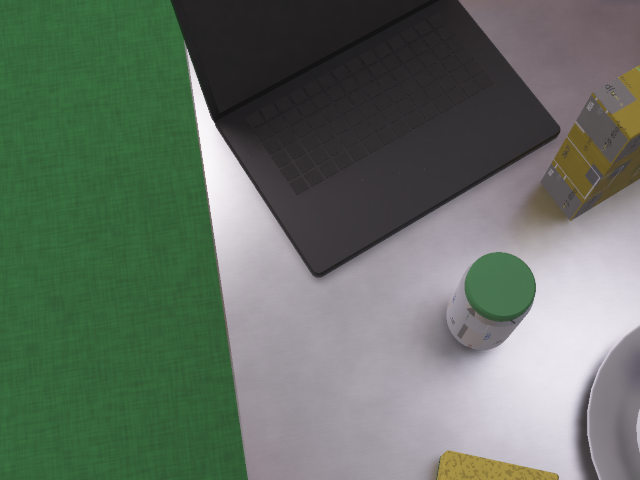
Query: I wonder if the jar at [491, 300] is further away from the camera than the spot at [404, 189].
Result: no
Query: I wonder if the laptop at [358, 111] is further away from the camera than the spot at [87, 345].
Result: no
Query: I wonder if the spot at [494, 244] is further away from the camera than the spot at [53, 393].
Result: no
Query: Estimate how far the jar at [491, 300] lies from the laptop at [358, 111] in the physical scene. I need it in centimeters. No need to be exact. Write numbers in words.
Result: thirty centimetres
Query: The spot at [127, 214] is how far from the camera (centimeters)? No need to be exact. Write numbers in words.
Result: one hundred eighty centimetres
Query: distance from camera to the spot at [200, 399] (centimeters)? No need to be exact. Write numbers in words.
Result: one hundred sixty-seven centimetres
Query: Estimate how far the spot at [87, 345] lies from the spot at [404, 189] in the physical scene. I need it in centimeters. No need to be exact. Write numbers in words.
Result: ninety-six centimetres
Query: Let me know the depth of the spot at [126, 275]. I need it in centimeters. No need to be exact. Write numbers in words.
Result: one hundred seventy-five centimetres
